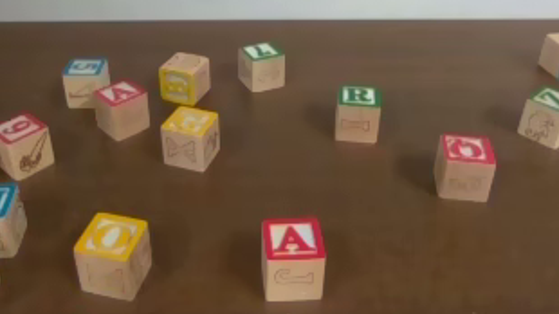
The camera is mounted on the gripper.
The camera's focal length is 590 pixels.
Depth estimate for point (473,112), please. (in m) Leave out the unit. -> 0.477
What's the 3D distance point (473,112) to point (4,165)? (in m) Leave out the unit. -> 0.355
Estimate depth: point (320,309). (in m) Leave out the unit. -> 0.315
